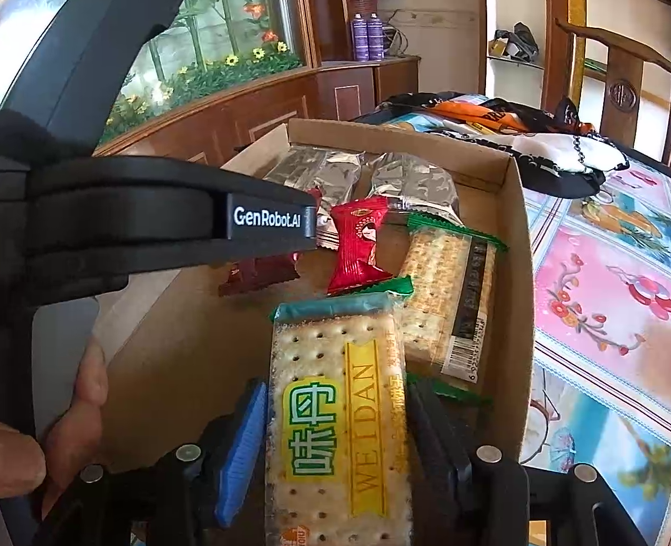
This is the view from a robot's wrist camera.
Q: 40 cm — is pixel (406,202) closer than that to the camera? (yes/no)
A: yes
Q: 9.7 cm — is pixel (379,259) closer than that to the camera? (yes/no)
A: no
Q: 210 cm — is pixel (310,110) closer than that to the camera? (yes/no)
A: yes
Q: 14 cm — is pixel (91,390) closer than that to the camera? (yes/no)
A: yes
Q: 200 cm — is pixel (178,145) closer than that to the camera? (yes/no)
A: yes
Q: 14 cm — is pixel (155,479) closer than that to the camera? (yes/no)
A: yes
